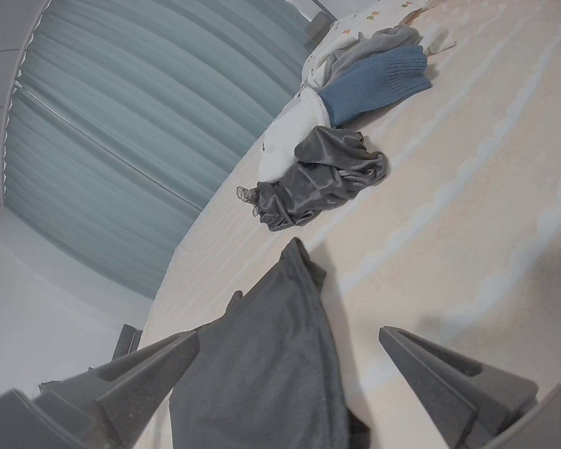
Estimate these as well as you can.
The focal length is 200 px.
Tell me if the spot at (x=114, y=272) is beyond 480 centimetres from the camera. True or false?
False.

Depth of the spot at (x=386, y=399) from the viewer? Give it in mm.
86 millimetres.

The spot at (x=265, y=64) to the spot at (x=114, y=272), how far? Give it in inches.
105.2 inches.

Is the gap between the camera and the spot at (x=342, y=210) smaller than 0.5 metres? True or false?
True.

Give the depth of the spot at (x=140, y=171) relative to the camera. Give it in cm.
143.4 centimetres.

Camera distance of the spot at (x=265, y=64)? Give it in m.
1.162 metres.

